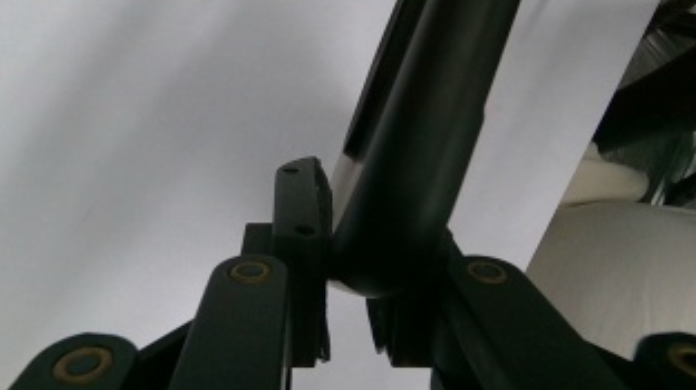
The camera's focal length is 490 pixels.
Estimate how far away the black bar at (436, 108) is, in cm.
7.4
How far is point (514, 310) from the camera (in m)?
0.07
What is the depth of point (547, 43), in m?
0.27
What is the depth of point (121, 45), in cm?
19.1
